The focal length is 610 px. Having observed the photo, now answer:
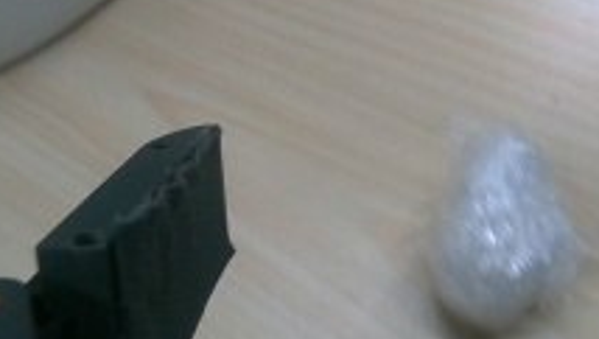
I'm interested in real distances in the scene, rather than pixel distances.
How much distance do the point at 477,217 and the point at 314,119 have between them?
6.6cm

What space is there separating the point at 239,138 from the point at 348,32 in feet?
0.18

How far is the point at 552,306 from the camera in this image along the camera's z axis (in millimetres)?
145

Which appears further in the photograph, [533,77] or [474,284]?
[533,77]

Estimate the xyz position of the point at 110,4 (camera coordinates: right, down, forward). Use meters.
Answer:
(-0.068, -0.060, 0.228)

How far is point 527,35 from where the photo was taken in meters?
0.20

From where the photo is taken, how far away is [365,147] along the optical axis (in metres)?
0.18

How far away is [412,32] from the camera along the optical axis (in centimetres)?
20.2

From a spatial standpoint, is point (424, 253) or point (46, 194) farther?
point (46, 194)

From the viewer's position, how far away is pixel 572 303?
0.473 ft

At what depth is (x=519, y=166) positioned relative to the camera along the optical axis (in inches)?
5.60

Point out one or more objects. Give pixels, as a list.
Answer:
- crumpled clear plastic wad (502, 231)

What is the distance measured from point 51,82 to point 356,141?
4.07 inches

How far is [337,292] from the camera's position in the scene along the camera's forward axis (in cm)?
15.6

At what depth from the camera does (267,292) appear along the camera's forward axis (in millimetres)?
159

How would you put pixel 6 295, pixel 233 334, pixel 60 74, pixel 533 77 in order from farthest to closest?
1. pixel 60 74
2. pixel 533 77
3. pixel 233 334
4. pixel 6 295

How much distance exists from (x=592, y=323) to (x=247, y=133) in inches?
4.26

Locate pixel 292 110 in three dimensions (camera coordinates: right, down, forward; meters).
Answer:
(-0.002, -0.018, 0.190)
